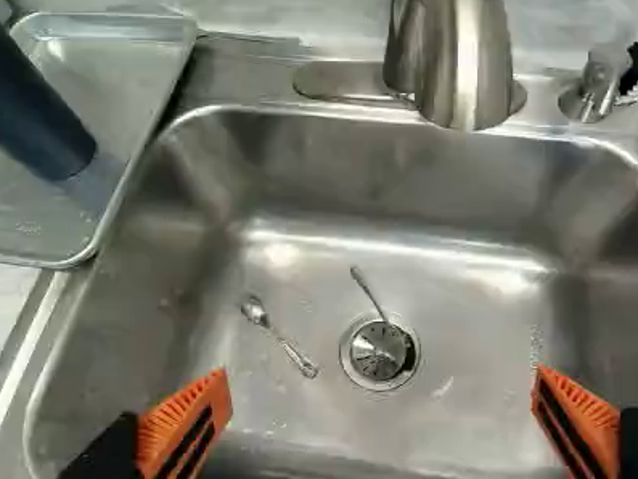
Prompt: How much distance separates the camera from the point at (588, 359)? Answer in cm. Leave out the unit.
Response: 40.8

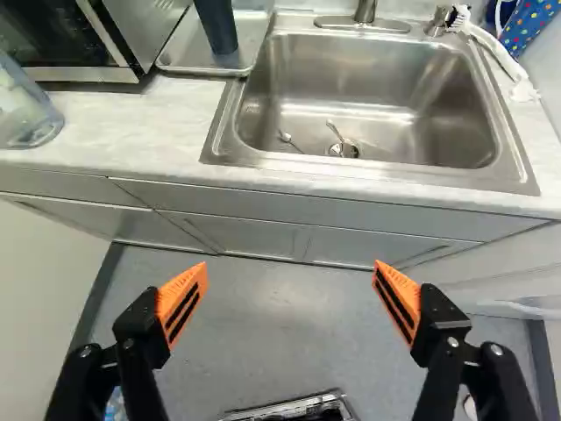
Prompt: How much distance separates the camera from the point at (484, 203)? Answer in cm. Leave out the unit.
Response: 36.5

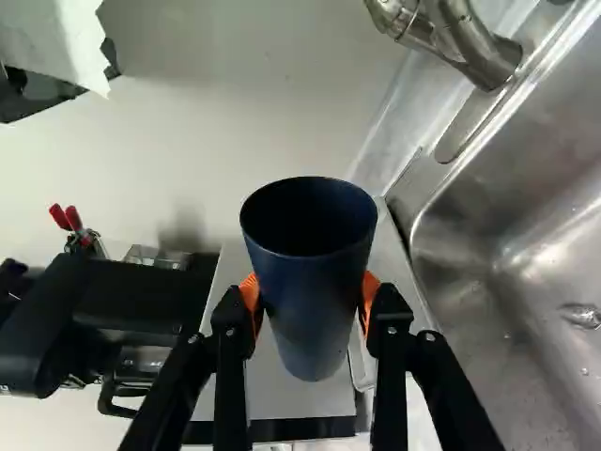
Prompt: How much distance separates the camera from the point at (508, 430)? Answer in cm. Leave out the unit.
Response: 26.8

